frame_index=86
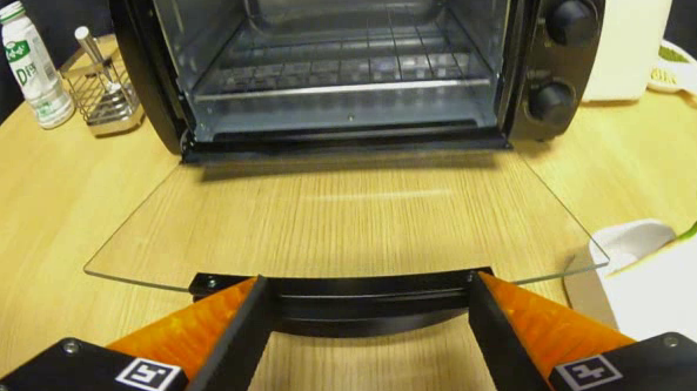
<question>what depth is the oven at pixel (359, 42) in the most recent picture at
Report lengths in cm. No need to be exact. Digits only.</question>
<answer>38</answer>
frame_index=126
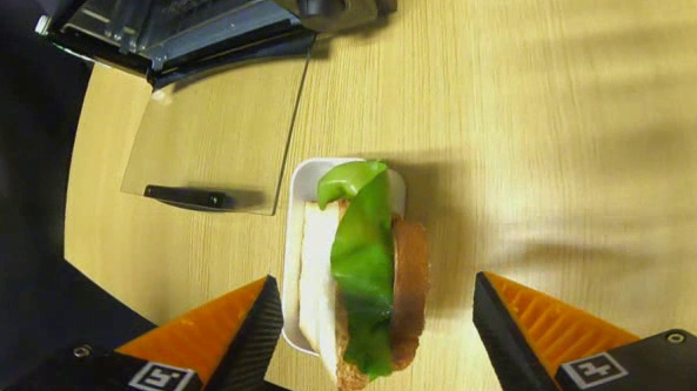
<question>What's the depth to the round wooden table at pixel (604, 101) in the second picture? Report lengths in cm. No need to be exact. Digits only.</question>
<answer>21</answer>
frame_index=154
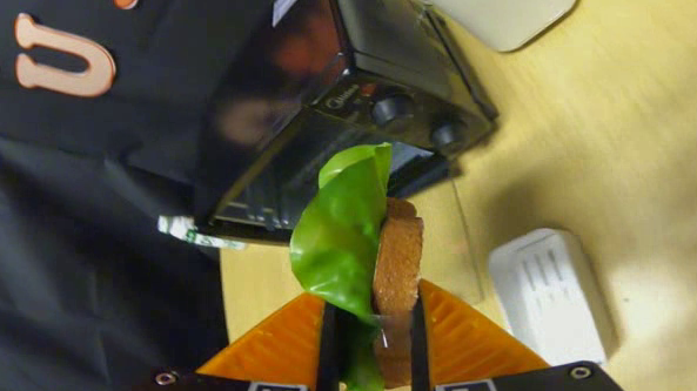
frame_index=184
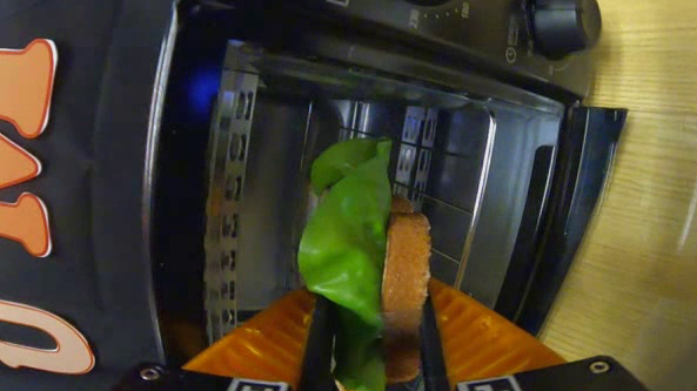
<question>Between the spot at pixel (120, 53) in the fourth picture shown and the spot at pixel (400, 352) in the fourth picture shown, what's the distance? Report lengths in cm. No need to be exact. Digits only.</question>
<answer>53</answer>
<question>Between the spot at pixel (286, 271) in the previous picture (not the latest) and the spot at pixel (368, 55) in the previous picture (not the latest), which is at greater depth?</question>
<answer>spot at pixel (286, 271) in the previous picture (not the latest)</answer>
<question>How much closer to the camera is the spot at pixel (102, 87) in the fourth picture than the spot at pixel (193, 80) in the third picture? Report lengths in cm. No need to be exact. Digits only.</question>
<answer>39</answer>
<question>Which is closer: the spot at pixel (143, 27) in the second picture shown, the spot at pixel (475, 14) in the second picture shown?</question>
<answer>spot at pixel (475, 14) in the second picture shown</answer>
